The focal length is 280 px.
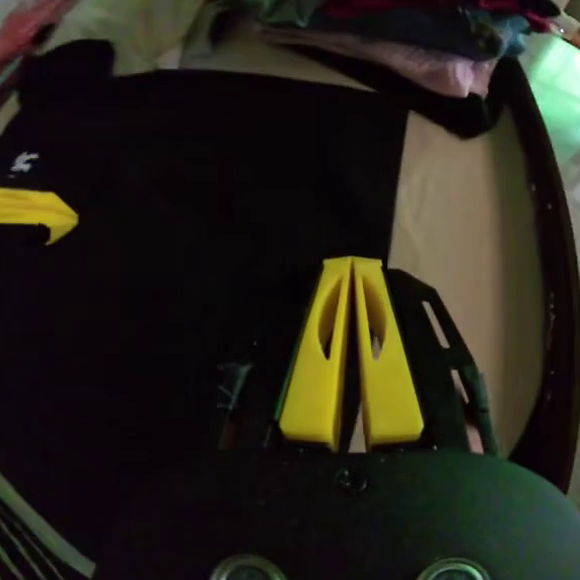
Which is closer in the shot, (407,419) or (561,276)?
(407,419)

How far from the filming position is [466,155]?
248 mm

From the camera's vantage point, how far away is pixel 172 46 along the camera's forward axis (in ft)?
0.939

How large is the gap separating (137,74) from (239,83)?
0.173m

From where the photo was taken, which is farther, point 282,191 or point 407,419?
point 282,191

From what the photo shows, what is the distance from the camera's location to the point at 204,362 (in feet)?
0.761

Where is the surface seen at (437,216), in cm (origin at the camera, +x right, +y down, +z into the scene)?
(13.8, -6.9, 23.8)

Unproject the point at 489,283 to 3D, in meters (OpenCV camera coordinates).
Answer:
(0.182, -0.003, 0.219)

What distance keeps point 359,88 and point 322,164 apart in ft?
0.427

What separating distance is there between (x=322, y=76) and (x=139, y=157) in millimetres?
237

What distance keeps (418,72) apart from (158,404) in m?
0.427

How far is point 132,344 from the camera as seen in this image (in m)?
0.240

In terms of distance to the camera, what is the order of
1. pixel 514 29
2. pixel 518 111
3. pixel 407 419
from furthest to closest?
pixel 518 111 > pixel 514 29 > pixel 407 419

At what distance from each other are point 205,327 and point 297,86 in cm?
27.7

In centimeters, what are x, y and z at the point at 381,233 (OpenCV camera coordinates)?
(8.0, -5.0, 23.9)

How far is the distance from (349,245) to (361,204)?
0.141 feet

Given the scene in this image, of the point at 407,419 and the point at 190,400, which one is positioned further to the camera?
the point at 190,400

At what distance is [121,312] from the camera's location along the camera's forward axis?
0.809 ft

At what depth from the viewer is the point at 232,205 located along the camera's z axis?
10.03 inches

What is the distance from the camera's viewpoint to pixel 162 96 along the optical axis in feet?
0.953

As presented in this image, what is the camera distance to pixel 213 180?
26.2 centimetres

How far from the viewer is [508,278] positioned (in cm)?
21.7

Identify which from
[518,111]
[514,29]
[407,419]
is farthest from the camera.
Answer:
[518,111]
